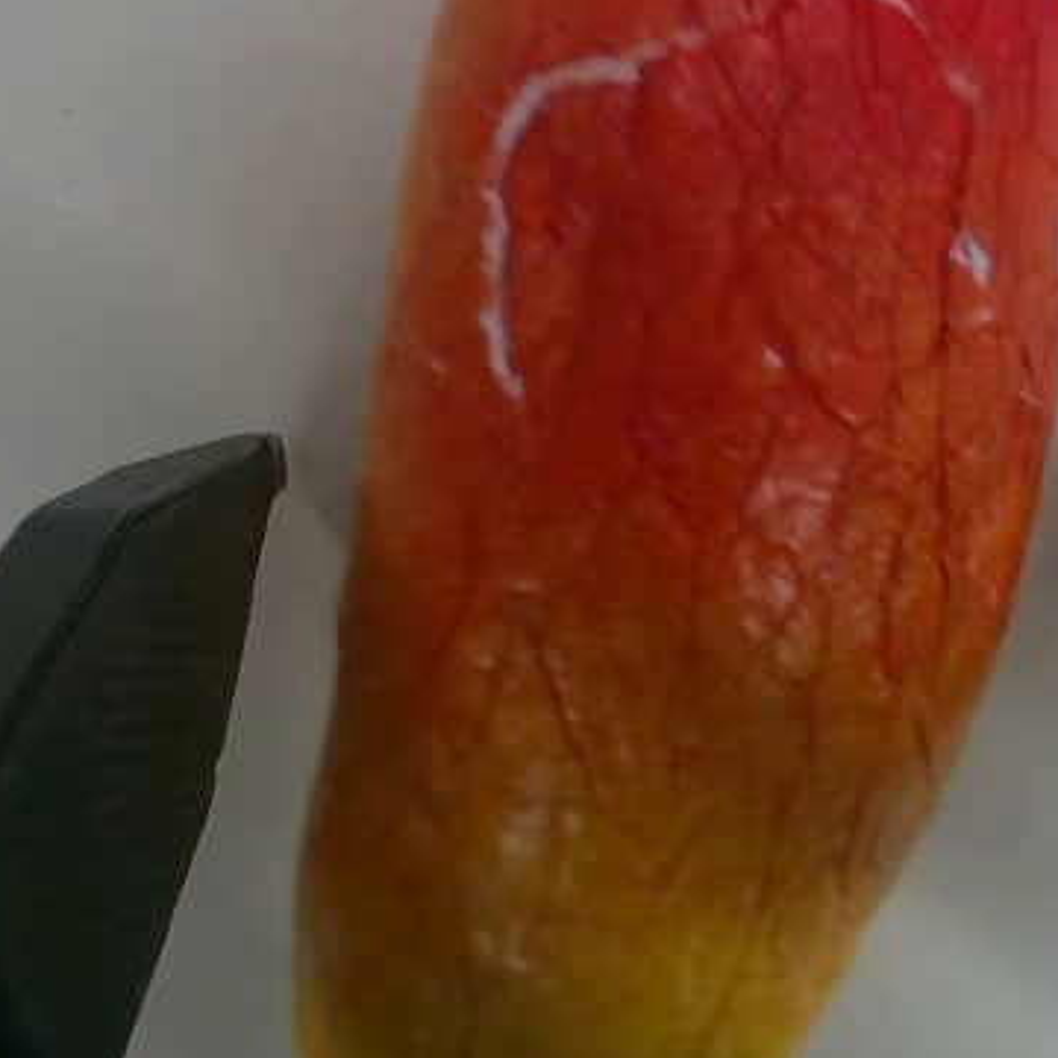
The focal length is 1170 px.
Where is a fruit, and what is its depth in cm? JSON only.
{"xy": [756, 342], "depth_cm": 6.6}
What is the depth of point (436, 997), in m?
0.070
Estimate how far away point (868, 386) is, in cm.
6.7
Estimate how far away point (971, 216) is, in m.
0.069
